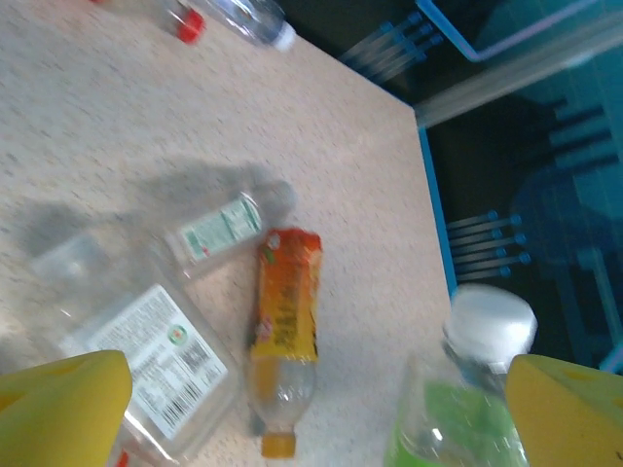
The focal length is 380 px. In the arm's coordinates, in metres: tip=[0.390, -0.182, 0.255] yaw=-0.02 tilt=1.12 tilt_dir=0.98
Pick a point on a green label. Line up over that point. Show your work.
Green label: at (226, 228)
Spot straight below the gripper: (44, 377)
Offset right in the image: about 0.087 m
Offset up in the image: about 0.116 m
Image right, in the arm's axes = (cos(yaw), sin(yaw)) = (cos(-0.02), sin(-0.02)) = (1.000, -0.020)
Image up, in the arm's axes = (-sin(yaw), cos(yaw)) = (0.020, 1.000)
Move = offset right * image right + offset up * image up = 0.087 * (1.000, -0.020) + 0.116 * (0.020, 1.000) = (0.089, 0.114) m
Goal = tip + move = (0.390, -0.182) + (0.089, 0.114) = (0.479, -0.068) m
Length of the move = sqrt(0.089^2 + 0.114^2) = 0.145 m
Lined up already (within 0.02 m)? 0.145 >= 0.02, so no
